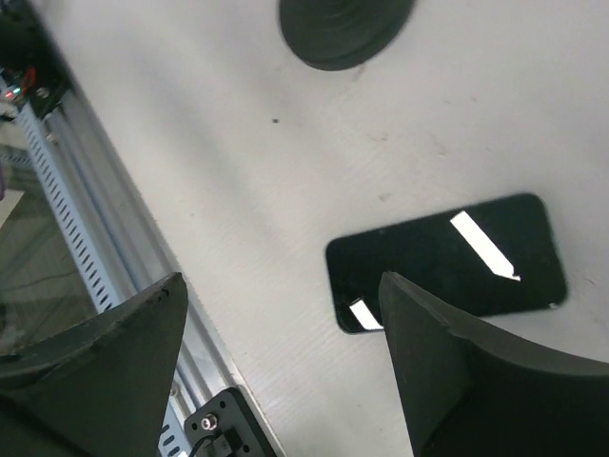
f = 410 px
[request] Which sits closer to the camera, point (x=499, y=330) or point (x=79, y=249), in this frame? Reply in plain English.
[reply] Point (x=499, y=330), it seems.
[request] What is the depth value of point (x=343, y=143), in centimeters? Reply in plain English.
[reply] The camera is 31.7cm from point (x=343, y=143).
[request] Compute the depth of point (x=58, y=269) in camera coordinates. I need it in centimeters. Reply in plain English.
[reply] Roughly 49.8cm from the viewpoint.
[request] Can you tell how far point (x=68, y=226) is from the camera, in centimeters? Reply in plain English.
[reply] Roughly 47.5cm from the viewpoint.
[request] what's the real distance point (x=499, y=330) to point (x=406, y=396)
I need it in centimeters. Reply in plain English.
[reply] Roughly 3.9cm in a straight line.
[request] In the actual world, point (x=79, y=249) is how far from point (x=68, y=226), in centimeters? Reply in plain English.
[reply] They're about 3.7cm apart.
